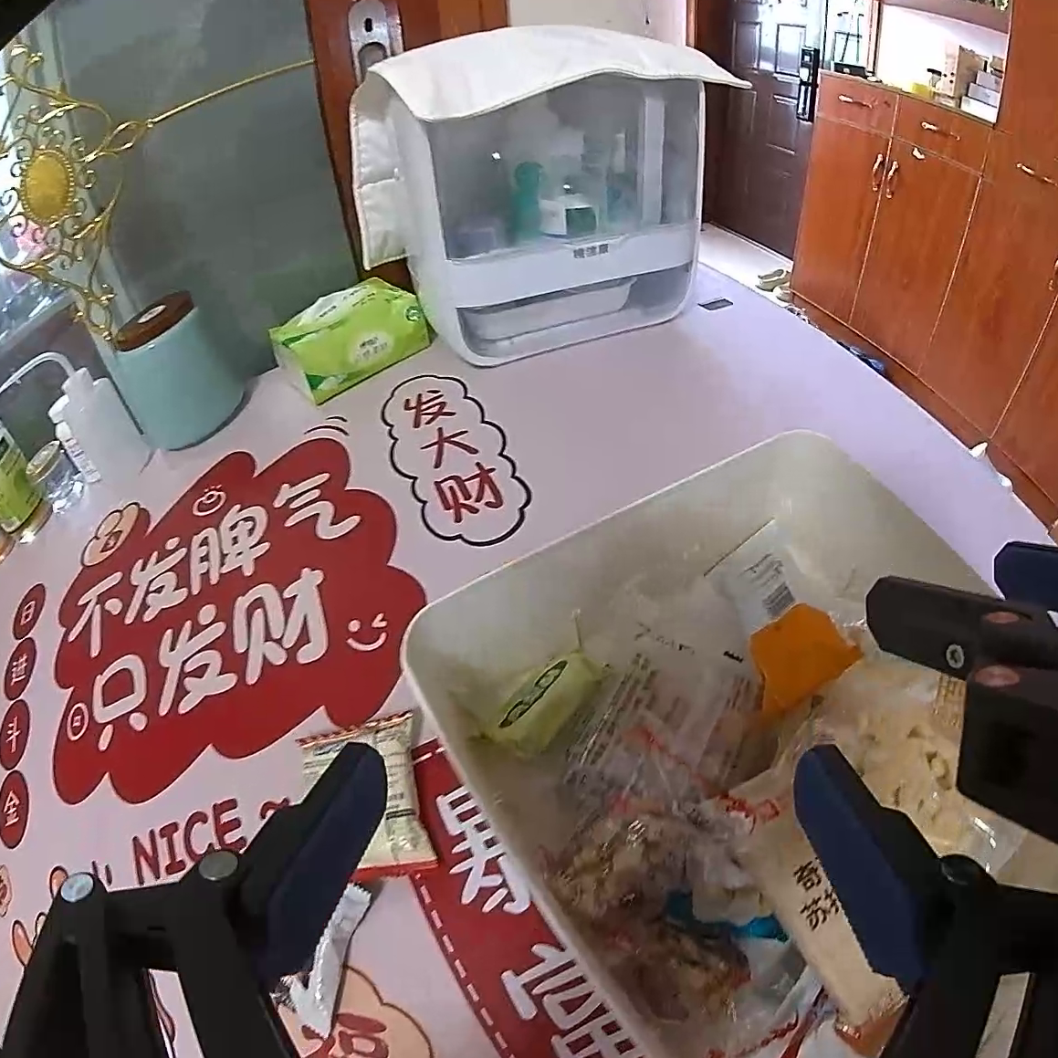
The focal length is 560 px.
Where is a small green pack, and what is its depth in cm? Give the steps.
Pixel: (540, 701)
Edge pixels: (500, 750), (589, 658)
Span in pixels = √((589 − 500)² + (750 − 658)²) = 128 px
Physical span ≈ 5.7 cm
Depth = focal length × physical span ÷ span in pixels = 560 × 5.7 ÷ 128 = 24.9 cm
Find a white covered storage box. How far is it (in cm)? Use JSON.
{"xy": [559, 199], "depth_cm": 35.9}
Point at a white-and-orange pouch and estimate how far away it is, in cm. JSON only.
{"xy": [798, 638], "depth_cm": 22.4}
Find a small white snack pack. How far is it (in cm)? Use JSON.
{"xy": [400, 815], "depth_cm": 23.5}
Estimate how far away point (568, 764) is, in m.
0.22
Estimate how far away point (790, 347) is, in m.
0.48
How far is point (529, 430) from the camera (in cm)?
40.4
